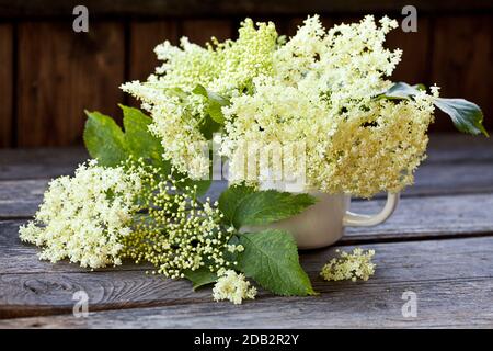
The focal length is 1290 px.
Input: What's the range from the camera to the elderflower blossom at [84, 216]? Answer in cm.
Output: It's about 96.8 centimetres away.
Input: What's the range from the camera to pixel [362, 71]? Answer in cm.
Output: It's about 96.3 centimetres away.
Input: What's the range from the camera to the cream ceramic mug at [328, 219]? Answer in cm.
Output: It's about 102.0 centimetres away.
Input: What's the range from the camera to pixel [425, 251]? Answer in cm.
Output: It's about 105.3 centimetres away.
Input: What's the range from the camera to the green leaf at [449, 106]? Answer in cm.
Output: It's about 97.4 centimetres away.
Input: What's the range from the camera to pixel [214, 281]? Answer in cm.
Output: It's about 94.1 centimetres away.
